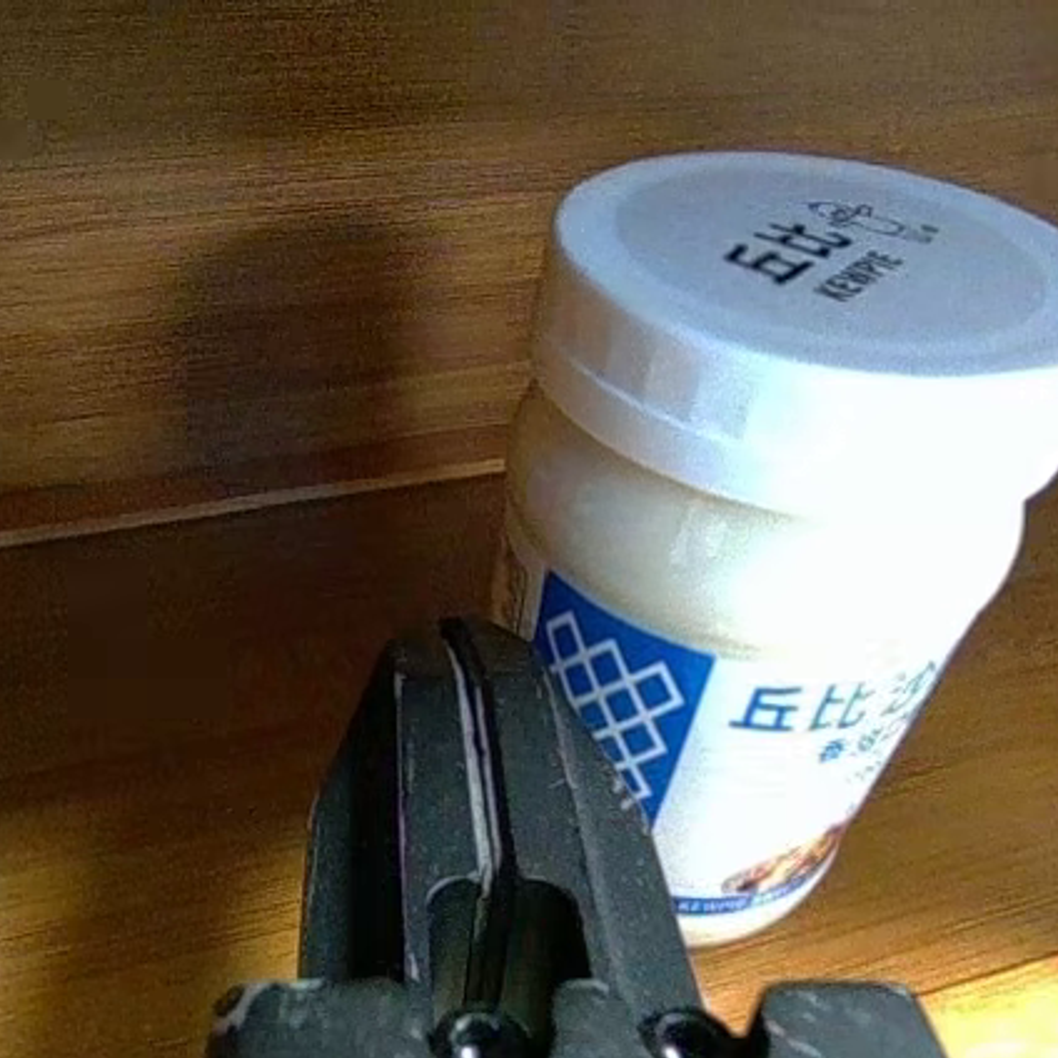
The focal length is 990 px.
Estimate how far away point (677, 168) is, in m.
0.115
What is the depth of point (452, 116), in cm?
18.3
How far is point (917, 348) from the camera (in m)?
0.083
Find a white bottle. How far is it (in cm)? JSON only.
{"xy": [817, 368], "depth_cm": 8.0}
